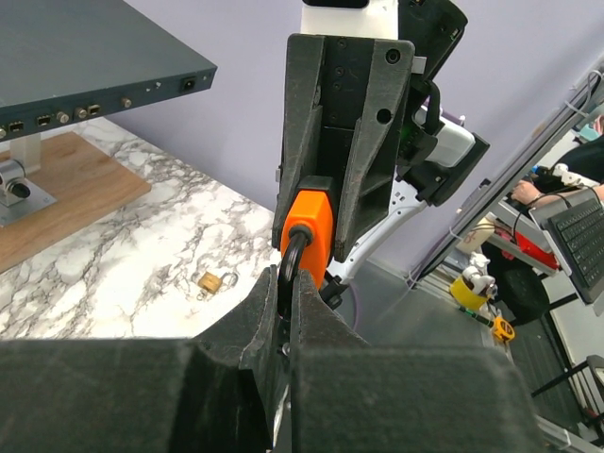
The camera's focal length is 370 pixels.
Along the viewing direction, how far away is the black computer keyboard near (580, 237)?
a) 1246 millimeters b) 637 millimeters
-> b) 637 millimeters
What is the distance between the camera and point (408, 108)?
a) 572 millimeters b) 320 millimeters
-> b) 320 millimeters
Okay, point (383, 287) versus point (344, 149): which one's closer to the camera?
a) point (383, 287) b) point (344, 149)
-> b) point (344, 149)
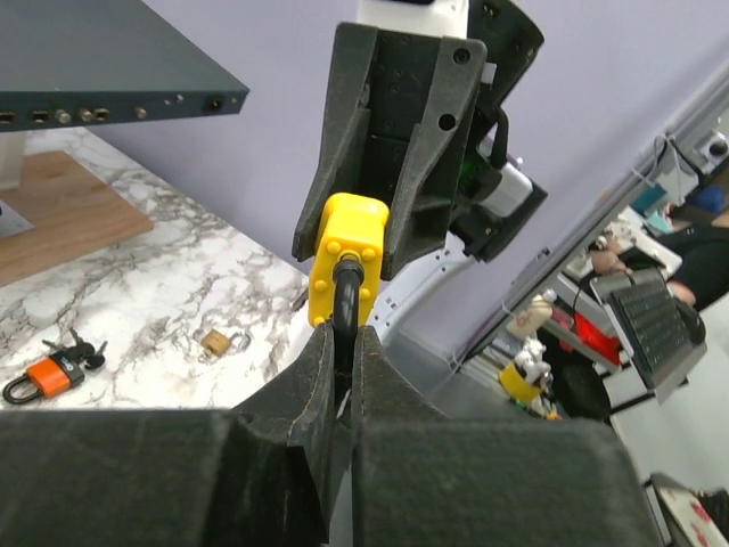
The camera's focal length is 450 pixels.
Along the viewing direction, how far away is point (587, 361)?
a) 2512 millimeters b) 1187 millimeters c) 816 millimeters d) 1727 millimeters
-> d) 1727 millimeters
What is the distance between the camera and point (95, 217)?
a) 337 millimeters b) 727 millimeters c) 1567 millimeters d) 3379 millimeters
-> b) 727 millimeters
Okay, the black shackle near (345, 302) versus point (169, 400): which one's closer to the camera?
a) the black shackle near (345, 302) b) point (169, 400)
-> a) the black shackle near (345, 302)
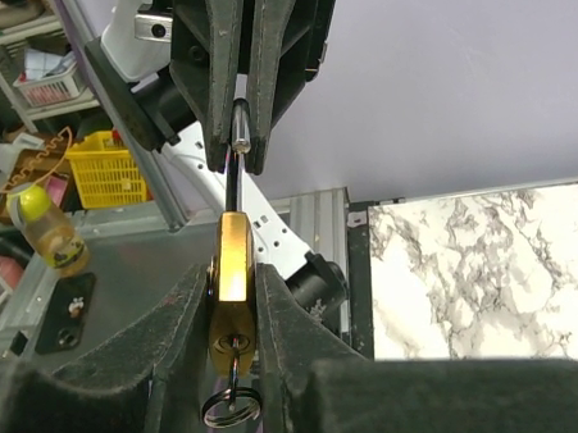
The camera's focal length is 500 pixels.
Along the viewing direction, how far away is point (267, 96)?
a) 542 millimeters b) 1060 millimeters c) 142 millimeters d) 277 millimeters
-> c) 142 millimeters
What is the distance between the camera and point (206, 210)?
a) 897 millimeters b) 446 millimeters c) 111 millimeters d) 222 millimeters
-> a) 897 millimeters
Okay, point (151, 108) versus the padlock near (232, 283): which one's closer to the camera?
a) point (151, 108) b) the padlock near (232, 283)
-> b) the padlock near (232, 283)
